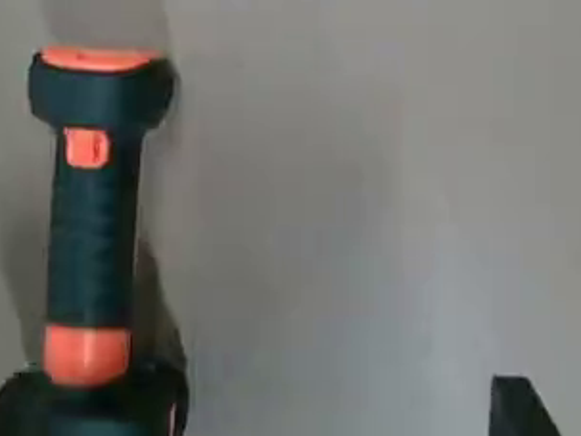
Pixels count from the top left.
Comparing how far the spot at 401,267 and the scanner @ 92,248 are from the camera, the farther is the spot at 401,267.
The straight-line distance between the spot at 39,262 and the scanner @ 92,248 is 3 inches.
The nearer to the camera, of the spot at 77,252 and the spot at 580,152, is the spot at 77,252.
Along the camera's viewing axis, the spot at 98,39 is 13 inches out.
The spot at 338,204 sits 13 inches from the camera.
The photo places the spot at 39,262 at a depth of 14 inches.
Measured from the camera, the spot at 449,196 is 13 inches away.
